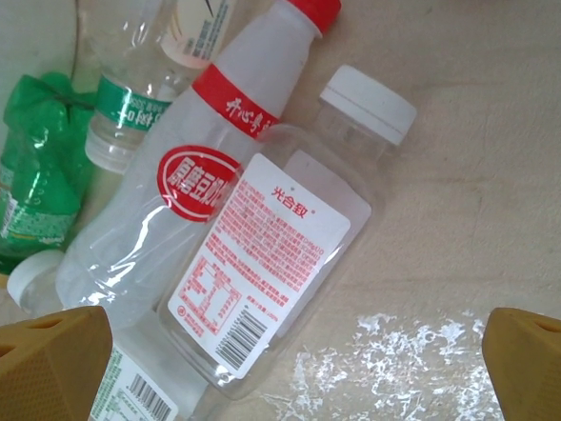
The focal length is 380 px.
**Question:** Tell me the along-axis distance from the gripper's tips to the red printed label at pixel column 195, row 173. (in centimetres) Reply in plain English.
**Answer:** The red printed label at pixel column 195, row 173: 8.8 centimeters.

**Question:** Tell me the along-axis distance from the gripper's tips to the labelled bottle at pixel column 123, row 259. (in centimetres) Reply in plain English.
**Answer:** The labelled bottle at pixel column 123, row 259: 8.3 centimeters.

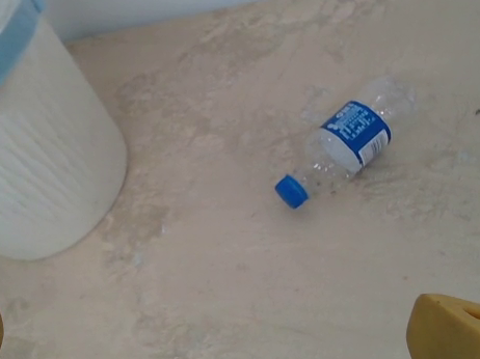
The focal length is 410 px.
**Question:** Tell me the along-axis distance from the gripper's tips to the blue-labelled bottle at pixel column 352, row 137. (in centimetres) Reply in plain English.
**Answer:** The blue-labelled bottle at pixel column 352, row 137: 27.7 centimeters.

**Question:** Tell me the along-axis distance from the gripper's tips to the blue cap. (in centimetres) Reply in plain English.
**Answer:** The blue cap: 26.4 centimeters.

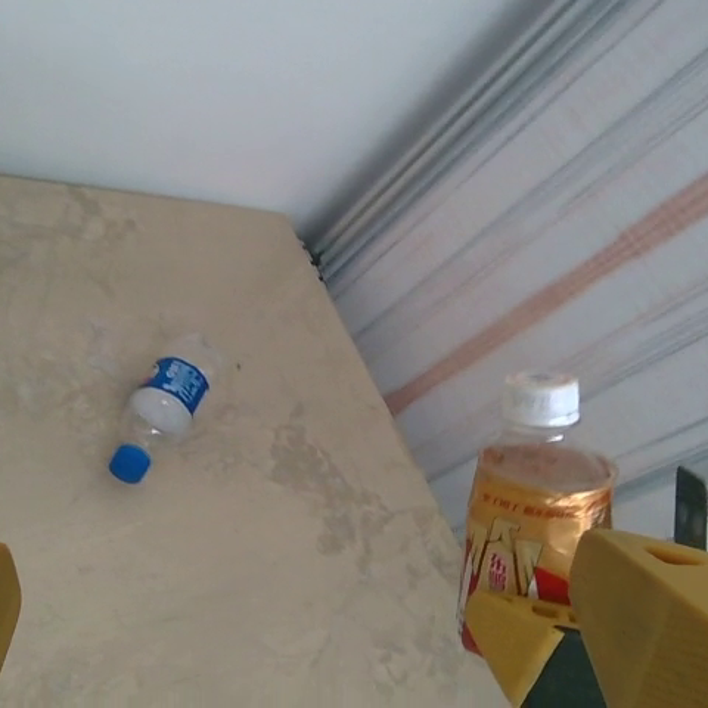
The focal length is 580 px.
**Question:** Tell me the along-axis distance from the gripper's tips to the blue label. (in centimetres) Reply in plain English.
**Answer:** The blue label: 38.1 centimeters.

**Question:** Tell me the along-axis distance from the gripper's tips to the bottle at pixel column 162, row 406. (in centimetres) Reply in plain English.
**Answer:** The bottle at pixel column 162, row 406: 35.4 centimeters.

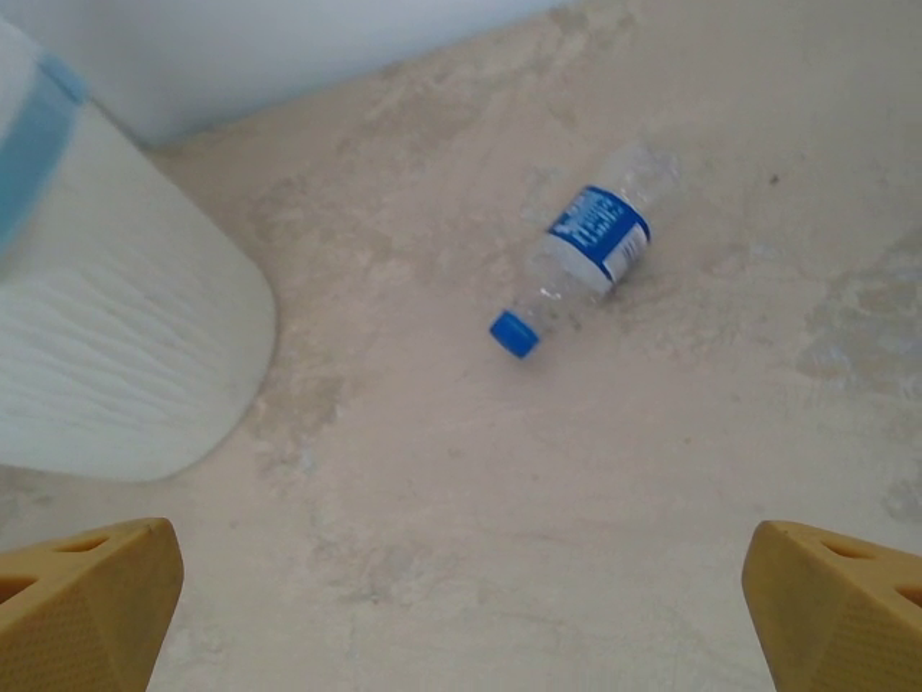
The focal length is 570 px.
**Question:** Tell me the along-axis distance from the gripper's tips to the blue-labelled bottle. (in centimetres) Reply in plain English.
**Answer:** The blue-labelled bottle: 26.9 centimeters.

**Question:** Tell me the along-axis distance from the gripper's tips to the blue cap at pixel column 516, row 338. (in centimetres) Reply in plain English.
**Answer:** The blue cap at pixel column 516, row 338: 25.3 centimeters.

